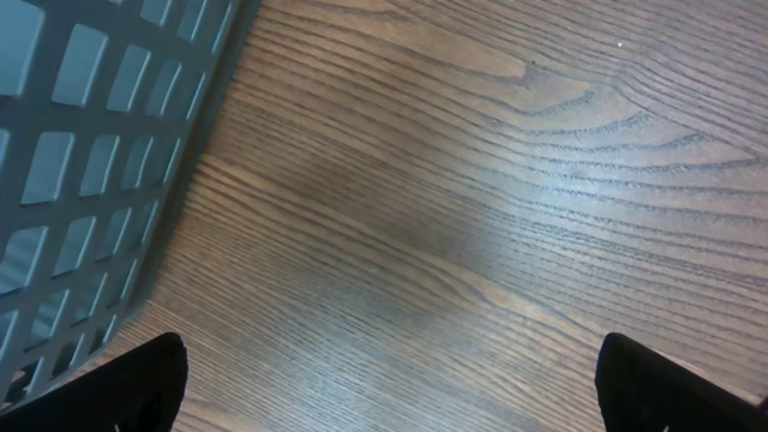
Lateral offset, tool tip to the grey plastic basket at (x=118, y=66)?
Estimate: 9.9 cm to the left.

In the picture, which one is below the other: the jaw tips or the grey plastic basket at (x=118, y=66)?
In the picture, the jaw tips are below the grey plastic basket at (x=118, y=66).

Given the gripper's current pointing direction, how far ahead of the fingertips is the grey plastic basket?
I'd say 8.3 cm.

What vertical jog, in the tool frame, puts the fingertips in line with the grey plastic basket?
Should be 5.9 cm up.

